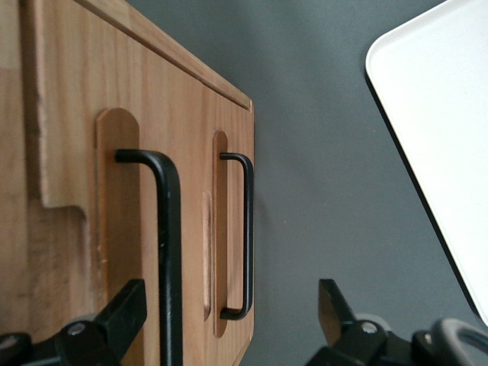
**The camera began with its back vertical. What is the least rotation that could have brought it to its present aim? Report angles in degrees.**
71

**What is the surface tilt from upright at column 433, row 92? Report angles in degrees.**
89

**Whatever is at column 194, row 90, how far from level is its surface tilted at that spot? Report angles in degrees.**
88

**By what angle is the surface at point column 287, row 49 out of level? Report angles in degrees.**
0

